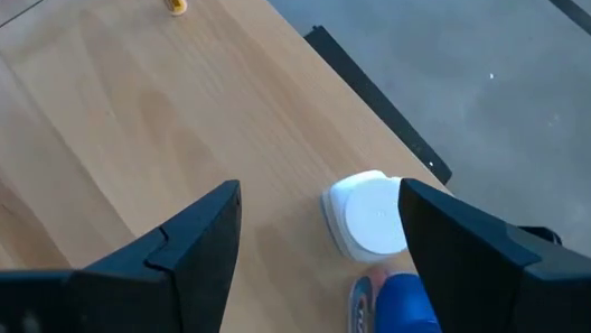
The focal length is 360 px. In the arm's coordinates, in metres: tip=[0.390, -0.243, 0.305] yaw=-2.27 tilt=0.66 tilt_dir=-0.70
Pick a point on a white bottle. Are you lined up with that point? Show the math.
White bottle: pixel (359, 202)
Spot straight below the gripper: (304, 223)
Offset right in the picture ≈ 0.025 m
Offset up in the picture ≈ 0.006 m
Picture right, in the arm's axes = (cos(yaw), sin(yaw)) = (cos(-2.27), sin(-2.27)) = (-0.644, -0.765)
Picture up, in the arm's axes = (-sin(yaw), cos(yaw)) = (0.765, -0.644)
Move = offset right × picture right + offset up × picture up = 0.025 × (-0.644, -0.765) + 0.006 × (0.765, -0.644) = (-0.012, -0.023) m
New position = tip + move = (0.390, -0.243) + (-0.012, -0.023) = (0.378, -0.266) m
Distance to move = √((-0.012)² + (-0.023)²) = 0.026 m
Lined up (within 0.02 m)? 0.026 ≥ 0.02, so no
